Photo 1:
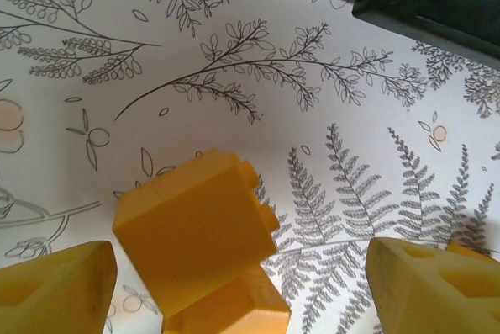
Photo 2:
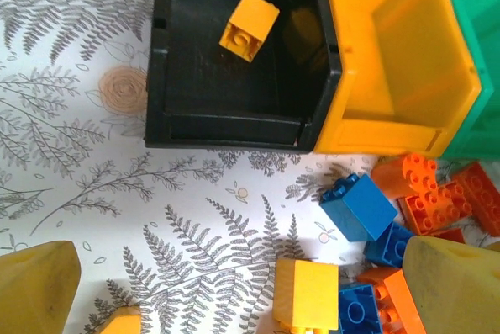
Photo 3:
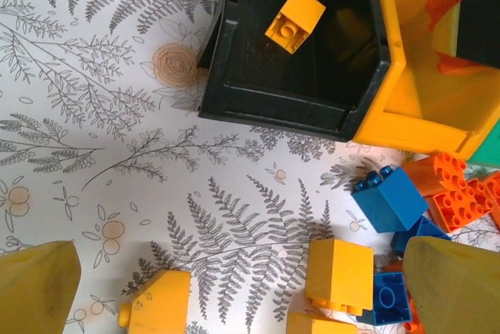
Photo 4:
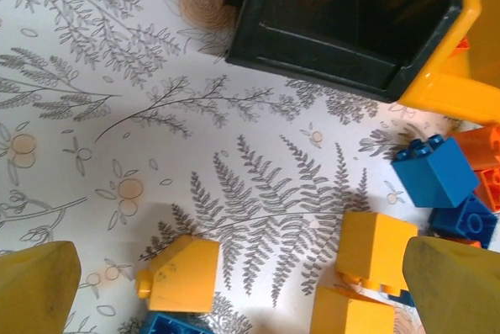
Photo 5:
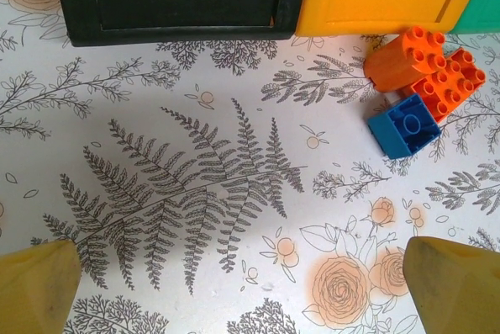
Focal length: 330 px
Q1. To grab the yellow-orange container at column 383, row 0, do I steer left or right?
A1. right

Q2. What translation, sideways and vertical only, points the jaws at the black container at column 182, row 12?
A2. 2.9 cm to the left; 5.5 cm up

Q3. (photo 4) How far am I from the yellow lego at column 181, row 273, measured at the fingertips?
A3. 6.6 cm

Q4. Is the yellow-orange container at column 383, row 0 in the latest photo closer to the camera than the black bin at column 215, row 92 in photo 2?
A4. yes

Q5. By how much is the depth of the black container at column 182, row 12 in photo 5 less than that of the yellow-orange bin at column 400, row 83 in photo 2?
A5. 14.2 cm

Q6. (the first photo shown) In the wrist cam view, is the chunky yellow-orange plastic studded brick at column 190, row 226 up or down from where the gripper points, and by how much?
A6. 0.9 cm up

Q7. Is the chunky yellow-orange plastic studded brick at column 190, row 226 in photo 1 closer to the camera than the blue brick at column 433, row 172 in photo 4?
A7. yes

